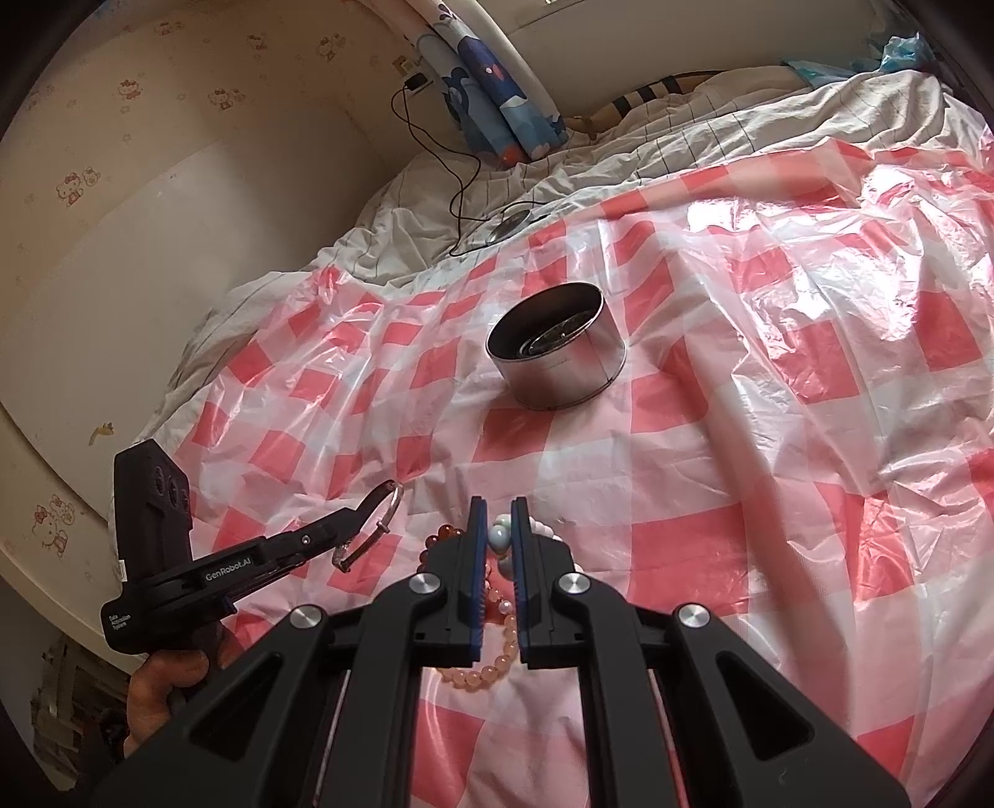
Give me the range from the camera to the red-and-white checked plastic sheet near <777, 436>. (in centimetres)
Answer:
13.4 cm
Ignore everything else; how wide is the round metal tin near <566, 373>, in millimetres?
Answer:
90 mm
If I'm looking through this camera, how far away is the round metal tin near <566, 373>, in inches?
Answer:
10.0 in
